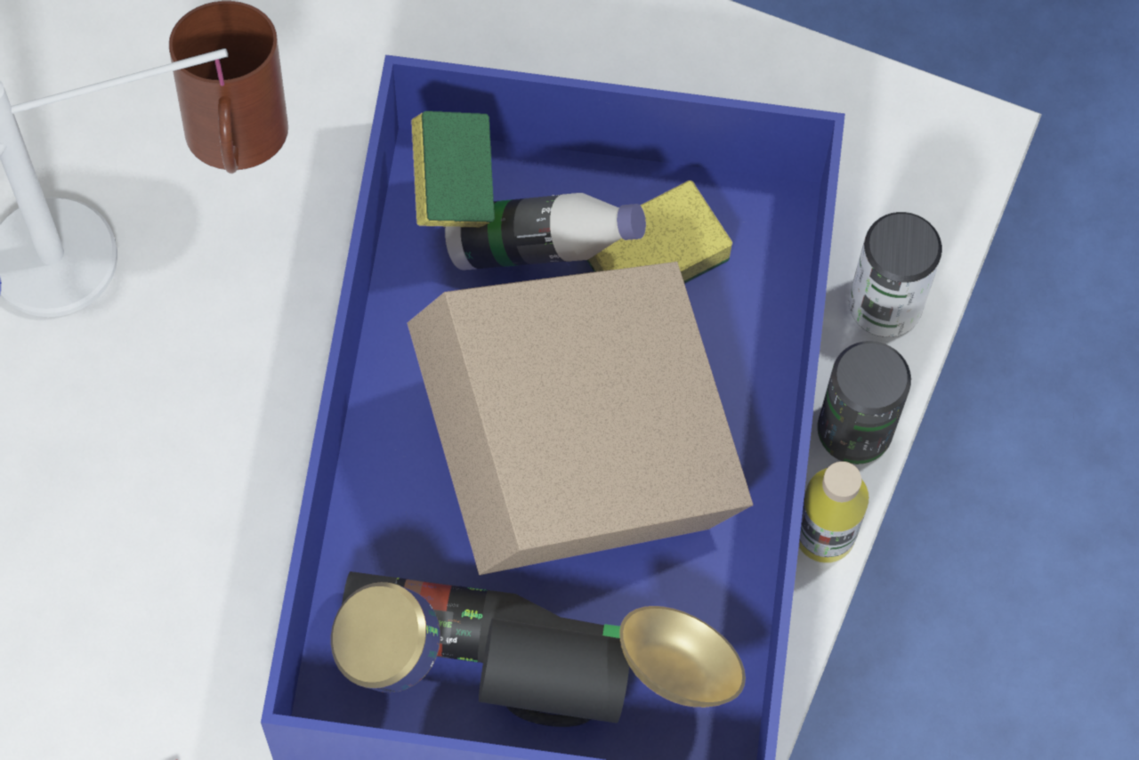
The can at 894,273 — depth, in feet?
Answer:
Maybe 7.3 ft.
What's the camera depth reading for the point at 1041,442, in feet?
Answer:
Estimated at 9.7 ft.
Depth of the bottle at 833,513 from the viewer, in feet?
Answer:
The camera is 7.1 ft from the bottle at 833,513.
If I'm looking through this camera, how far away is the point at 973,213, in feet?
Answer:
The point at 973,213 sits about 7.8 ft away.
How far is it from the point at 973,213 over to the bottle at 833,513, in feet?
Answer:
Approximately 1.2 ft.
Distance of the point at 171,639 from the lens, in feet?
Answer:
7.2 ft, roughly.
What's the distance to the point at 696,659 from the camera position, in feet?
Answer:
Its depth is about 7.0 ft.
